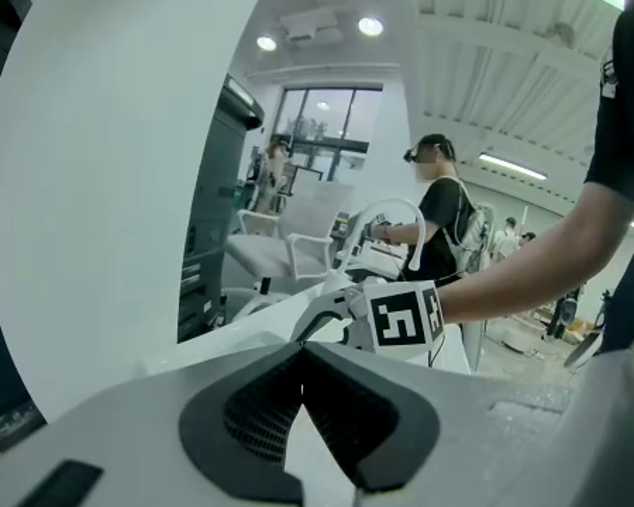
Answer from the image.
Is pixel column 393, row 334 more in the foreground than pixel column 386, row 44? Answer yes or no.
Yes
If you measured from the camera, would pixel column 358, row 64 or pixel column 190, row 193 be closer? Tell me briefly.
Going with pixel column 190, row 193.
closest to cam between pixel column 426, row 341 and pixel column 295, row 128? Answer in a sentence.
The nearer one is pixel column 426, row 341.
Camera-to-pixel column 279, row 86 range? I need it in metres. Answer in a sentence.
I'd estimate 5.46 meters.
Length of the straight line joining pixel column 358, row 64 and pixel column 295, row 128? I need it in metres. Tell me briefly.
Roughly 2.59 meters.
